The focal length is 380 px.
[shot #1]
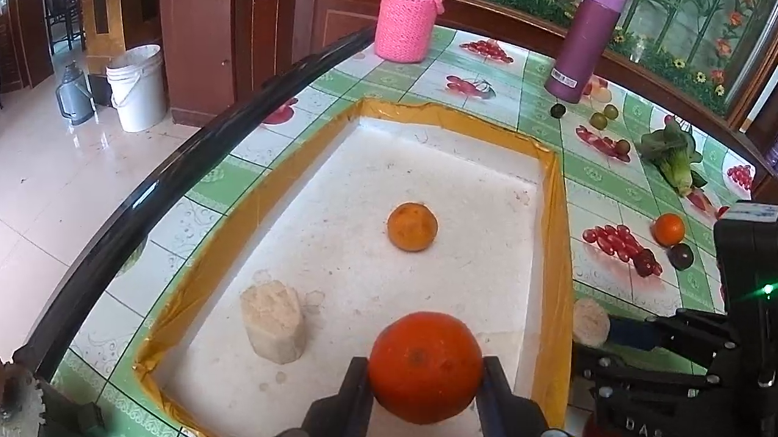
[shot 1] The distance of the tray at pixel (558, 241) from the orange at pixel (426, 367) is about 167 millimetres.
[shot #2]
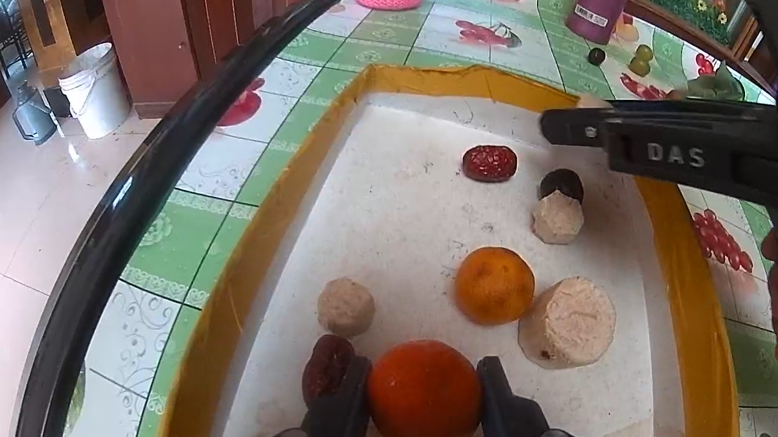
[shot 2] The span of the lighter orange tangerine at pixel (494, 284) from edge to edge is 33 millimetres.
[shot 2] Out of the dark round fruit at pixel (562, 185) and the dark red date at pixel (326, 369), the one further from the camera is the dark round fruit.
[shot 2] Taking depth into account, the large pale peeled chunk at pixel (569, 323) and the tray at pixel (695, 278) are 74 millimetres apart.
